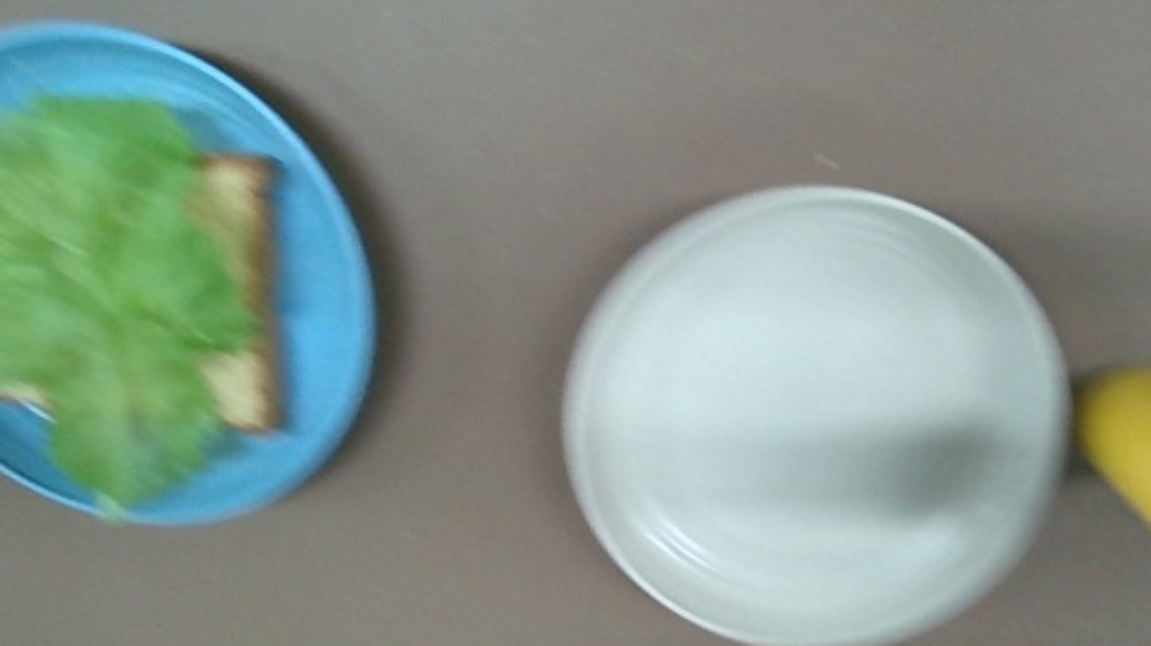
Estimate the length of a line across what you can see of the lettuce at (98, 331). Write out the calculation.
Actual size ~ 15.5 cm
Endpoints: (24, 111), (152, 492)
Size in pixels = sqrt((152 - 24)**2 + (492 - 111)**2) = 402 px
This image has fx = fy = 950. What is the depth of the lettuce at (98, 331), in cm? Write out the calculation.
Depth = focal length * actual size / size in pixels = 950 * 15.5 / 402 = 36.6 cm
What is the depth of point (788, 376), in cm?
38.8
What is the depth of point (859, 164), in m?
0.367
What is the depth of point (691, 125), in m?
0.366
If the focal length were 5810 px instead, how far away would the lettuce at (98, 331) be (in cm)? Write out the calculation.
Depth = focal length * actual size / size in pixels = 5810 * 15.5 / 402 = 224.0 cm
